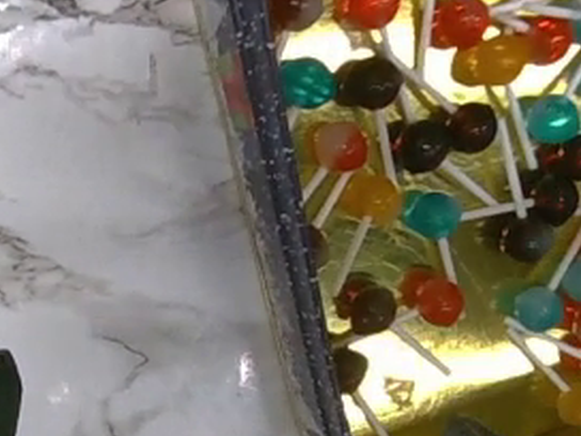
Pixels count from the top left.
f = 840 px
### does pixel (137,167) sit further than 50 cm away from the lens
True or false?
false

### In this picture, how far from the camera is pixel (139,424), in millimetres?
approx. 242 mm

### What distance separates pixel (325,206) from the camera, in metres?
approx. 0.236 m

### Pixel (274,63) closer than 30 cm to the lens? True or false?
true

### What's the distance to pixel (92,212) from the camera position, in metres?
approx. 0.230 m

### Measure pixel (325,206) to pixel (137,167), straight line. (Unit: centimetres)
approx. 5.3 cm

